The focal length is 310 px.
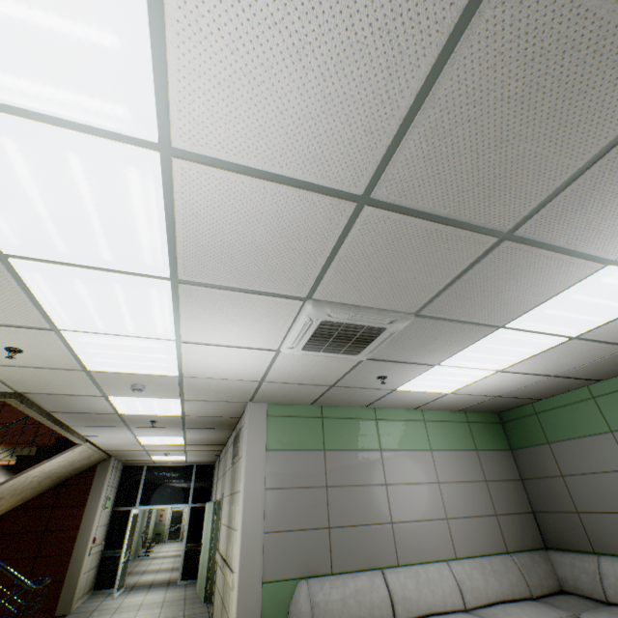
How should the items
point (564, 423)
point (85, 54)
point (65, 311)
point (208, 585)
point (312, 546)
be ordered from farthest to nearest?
point (208, 585)
point (564, 423)
point (312, 546)
point (65, 311)
point (85, 54)

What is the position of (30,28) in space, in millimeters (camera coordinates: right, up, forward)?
(-931, 937, 1032)

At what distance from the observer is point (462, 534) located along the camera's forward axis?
4.84 metres

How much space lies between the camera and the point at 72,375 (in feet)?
11.8

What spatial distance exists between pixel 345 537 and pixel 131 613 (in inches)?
245

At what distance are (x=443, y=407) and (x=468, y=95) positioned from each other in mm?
5451

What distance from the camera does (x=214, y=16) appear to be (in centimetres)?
103

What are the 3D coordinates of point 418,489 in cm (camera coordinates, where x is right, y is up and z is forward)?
(177, -291, 500)

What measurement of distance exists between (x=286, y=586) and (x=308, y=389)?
7.85ft

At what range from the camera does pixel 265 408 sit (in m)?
4.87

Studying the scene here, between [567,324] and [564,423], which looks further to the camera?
[564,423]

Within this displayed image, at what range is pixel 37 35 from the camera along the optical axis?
1.05 metres

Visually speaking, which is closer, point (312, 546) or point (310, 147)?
point (310, 147)

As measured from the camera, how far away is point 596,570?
4309mm

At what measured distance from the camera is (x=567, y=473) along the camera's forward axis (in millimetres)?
5000

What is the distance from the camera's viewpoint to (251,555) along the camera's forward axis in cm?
388

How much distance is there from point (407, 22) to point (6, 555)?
11801mm

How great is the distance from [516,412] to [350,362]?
4.41m

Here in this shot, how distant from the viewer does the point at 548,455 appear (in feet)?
17.4

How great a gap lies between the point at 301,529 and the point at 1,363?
4.09 m

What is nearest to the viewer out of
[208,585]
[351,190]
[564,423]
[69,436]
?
[351,190]

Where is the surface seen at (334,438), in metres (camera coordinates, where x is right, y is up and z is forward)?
(0.41, -2.10, 5.00)

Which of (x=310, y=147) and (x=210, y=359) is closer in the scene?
(x=310, y=147)
